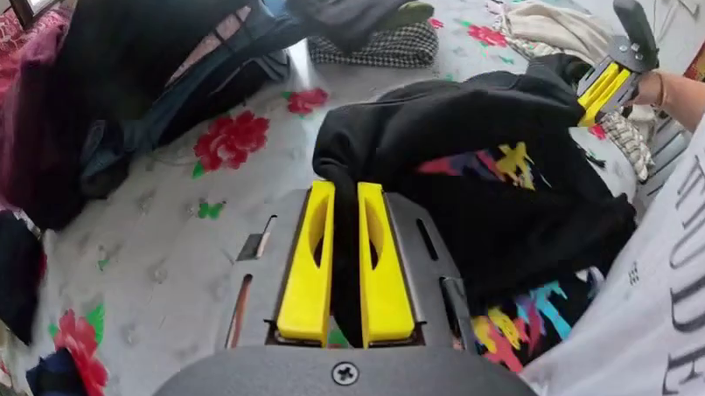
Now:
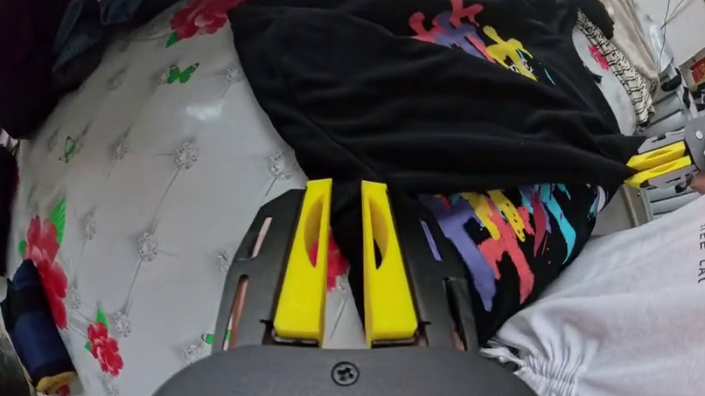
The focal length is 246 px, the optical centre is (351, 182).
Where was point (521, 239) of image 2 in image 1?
[516, 347]
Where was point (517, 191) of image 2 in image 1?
[513, 303]
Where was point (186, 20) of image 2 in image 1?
[209, 149]
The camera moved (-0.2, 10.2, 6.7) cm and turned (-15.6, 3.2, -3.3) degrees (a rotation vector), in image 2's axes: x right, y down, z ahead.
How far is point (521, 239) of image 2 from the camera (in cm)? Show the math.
Match in image 1: (516, 347)
Lens distortion: too large to triangulate
Depth ≈ 26.2 cm
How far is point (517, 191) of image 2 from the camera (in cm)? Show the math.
Match in image 1: (513, 303)
Lens distortion: too large to triangulate
Depth ≈ 28.8 cm
